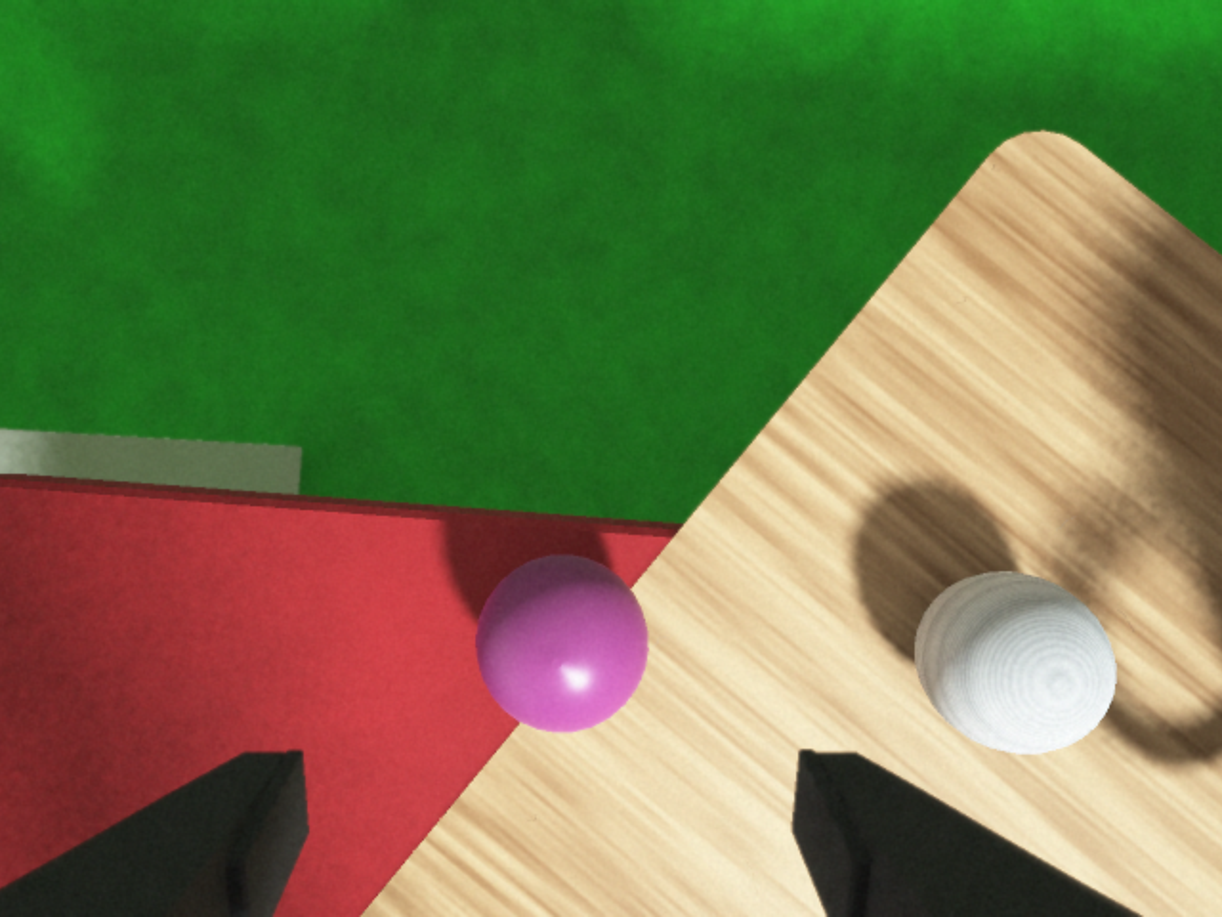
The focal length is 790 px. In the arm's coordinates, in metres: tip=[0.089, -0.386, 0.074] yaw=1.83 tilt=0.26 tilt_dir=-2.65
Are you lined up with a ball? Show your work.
Ball: pixel (562, 642)
Where the gripper would land: (569, 689)
Gap right in the image ~ -0.002 m
Gap up in the image ~ 0.010 m
Image right, in the arm's axes = (cos(yaw), sin(yaw)) = (cos(1.83), sin(1.83)) = (-0.256, 0.967)
Image up, in the arm's axes = (-sin(yaw), cos(yaw)) = (-0.967, -0.256)
Move = gap right * image right + gap up * image up = -0.002 * (-0.256, 0.967) + 0.010 * (-0.967, -0.256) = (-0.009, -0.004) m
Goal = tip + move = (0.089, -0.386) + (-0.009, -0.004) = (0.080, -0.390) m
Distance to move = sqrt((-0.009)**2 + (-0.004)**2) = 0.010 m
Lined up (within 0.02 m)? 0.010 < 0.02, so yes
